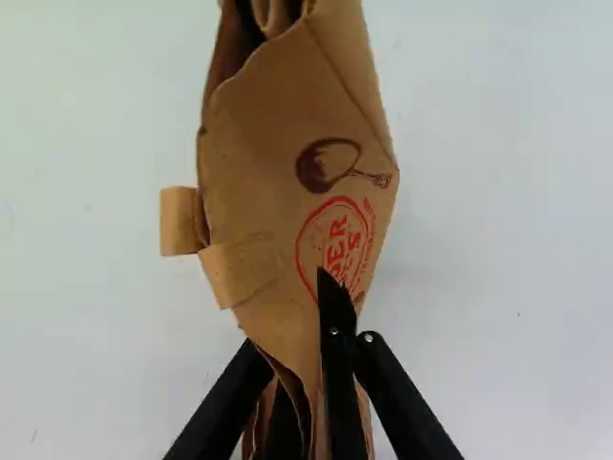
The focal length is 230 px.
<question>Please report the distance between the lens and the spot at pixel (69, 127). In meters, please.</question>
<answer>0.467</answer>
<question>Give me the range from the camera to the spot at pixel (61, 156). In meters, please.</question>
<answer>0.470</answer>
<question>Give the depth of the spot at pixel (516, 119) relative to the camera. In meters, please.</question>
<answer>0.470</answer>
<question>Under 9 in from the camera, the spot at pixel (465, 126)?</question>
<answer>No</answer>
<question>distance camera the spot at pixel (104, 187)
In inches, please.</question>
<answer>18.7</answer>
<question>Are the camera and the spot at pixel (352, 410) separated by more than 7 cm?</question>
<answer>Yes</answer>
